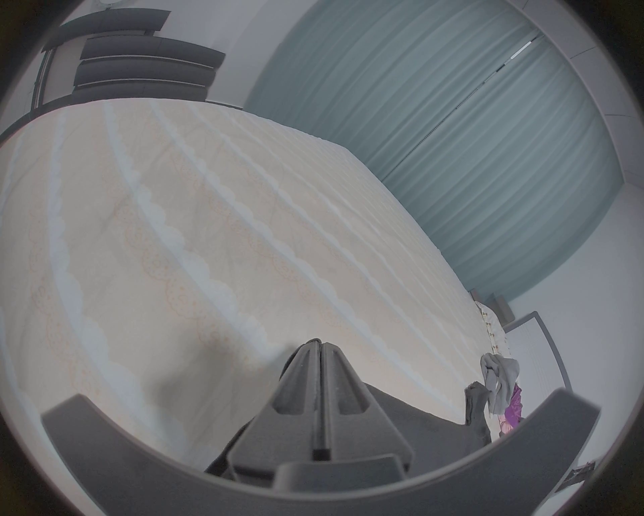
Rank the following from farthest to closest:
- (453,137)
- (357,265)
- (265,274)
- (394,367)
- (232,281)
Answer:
(453,137)
(357,265)
(394,367)
(265,274)
(232,281)

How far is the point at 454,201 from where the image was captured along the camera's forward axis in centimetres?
109.2

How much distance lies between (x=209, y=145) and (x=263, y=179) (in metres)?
0.091

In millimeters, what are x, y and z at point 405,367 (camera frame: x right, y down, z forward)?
(101, 131, 175)

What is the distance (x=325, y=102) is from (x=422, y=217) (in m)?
1.216

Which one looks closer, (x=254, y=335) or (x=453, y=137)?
(x=254, y=335)

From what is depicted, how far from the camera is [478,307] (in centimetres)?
106.3

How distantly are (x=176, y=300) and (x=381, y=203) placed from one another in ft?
2.024

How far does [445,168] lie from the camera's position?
1.020 m

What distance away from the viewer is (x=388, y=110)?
988 millimetres

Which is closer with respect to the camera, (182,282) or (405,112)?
(182,282)

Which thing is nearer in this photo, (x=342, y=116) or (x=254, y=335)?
(x=254, y=335)

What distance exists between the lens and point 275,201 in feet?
0.660

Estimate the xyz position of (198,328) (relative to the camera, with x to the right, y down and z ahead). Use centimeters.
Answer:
(-7.2, 4.1, 8.5)

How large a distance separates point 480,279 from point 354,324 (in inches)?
70.38

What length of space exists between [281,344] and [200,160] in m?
0.210

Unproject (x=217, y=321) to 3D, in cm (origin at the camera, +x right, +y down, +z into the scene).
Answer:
(-6.4, 3.9, 9.5)

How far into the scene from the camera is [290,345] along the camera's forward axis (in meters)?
0.115

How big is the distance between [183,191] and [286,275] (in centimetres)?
12.2

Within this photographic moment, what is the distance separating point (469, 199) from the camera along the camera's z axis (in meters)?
1.040

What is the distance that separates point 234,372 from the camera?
84 mm

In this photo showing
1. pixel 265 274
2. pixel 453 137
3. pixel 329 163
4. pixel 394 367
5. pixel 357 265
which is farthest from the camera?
pixel 453 137

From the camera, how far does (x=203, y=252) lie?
112 mm
